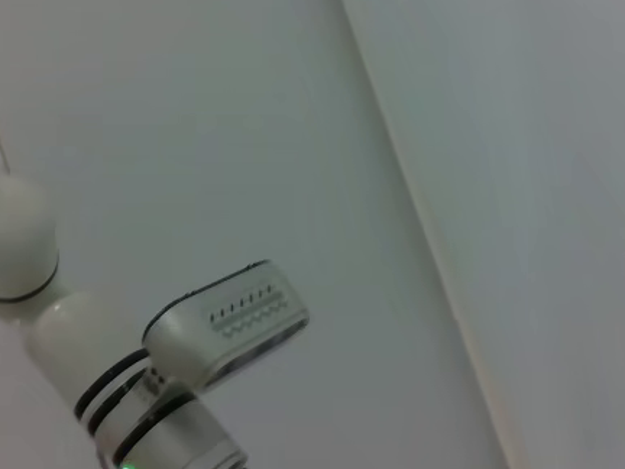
What's the range from the camera to the spot at pixel (201, 172)? [mm] A rough figure will do.
867 mm.

What's the range from the camera to the spot at pixel (291, 442)? [mm] A rough figure will do.
861 mm.

What's the range from the camera to the spot at pixel (230, 162)? [mm] A rough figure will do.
879 mm.

What's the range from the camera to the spot at pixel (609, 36)? [mm] A rough figure will do.
649 mm.

What's the range from the camera to the spot at pixel (99, 119)? [mm] A rough figure will do.
837 mm.

